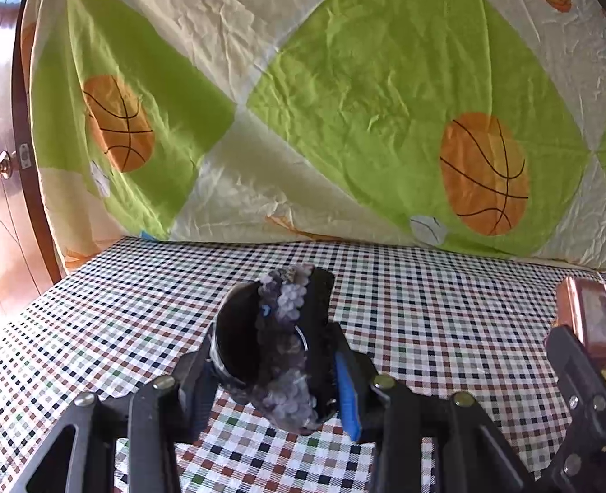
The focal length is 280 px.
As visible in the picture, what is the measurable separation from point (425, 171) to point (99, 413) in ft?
1.16

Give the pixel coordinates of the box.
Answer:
(598, 321)

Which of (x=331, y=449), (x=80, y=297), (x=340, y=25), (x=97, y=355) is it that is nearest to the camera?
(x=331, y=449)

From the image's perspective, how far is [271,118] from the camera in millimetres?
314

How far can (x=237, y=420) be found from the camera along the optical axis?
0.509 feet

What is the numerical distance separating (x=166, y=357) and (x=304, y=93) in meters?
0.31

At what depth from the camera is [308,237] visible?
0.40 m

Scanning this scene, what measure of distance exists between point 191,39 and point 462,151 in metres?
0.37

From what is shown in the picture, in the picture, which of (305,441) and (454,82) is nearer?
(305,441)

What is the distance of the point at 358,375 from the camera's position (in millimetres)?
79

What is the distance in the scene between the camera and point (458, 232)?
34.4 cm

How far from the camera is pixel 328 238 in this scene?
0.40 meters

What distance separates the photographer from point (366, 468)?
0.405 ft

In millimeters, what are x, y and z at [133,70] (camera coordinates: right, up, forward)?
(-228, 254, 275)

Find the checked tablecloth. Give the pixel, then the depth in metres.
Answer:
(418,294), 0.290 metres

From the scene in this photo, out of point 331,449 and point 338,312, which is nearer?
point 331,449

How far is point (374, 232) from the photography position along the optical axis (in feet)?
1.25

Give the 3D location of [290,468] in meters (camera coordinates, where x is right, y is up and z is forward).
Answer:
(-0.003, -0.131, 0.125)

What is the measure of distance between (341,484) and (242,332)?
0.385 ft
